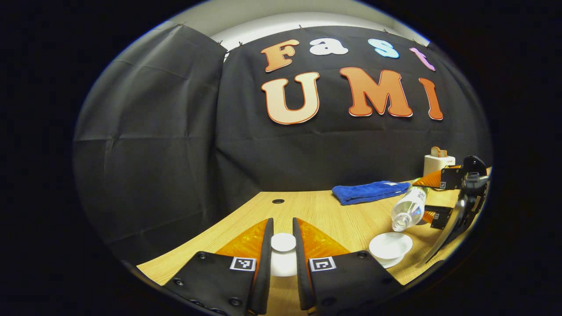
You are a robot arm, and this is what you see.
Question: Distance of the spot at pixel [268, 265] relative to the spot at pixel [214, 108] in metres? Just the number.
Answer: 0.929

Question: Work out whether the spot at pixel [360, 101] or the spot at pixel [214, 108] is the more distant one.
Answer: spot at pixel [214, 108]

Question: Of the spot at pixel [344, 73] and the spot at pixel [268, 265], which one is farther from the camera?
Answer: spot at pixel [344, 73]

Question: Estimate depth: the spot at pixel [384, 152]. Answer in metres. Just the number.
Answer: 0.573

